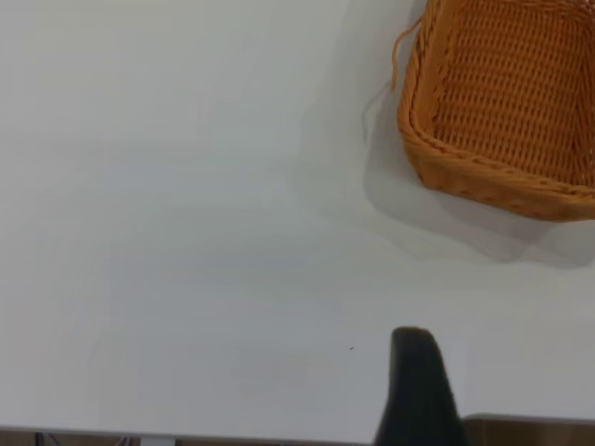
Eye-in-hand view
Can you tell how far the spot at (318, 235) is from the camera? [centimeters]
51.9 cm
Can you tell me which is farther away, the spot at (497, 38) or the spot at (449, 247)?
the spot at (497, 38)
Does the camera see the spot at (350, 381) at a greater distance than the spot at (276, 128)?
no
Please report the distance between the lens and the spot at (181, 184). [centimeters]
53.1 cm
